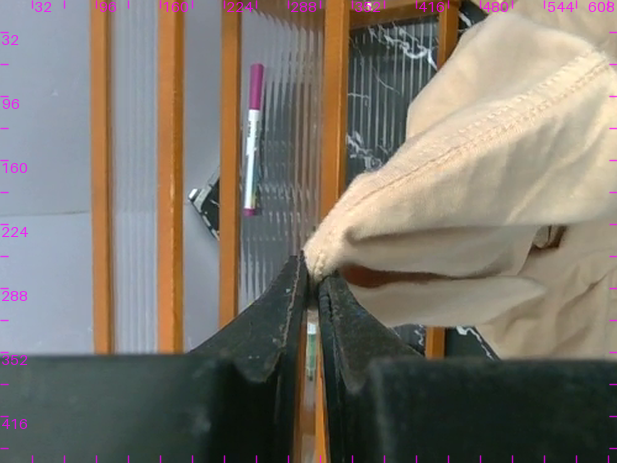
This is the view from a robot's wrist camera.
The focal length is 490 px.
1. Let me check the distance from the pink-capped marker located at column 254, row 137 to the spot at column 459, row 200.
around 0.338 m
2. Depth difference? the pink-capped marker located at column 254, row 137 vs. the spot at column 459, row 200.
around 0.315 m
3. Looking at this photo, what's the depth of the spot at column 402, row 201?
around 0.128 m
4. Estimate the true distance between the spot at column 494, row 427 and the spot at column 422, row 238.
around 0.117 m
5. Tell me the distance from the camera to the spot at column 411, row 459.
around 0.030 m
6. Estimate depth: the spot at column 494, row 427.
around 0.031 m
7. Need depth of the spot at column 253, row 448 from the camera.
around 0.056 m
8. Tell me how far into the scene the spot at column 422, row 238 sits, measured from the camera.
around 0.145 m
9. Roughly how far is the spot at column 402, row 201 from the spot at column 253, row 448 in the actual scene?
around 0.086 m
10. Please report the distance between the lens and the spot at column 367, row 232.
around 0.130 m
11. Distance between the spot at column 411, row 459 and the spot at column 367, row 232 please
around 0.101 m
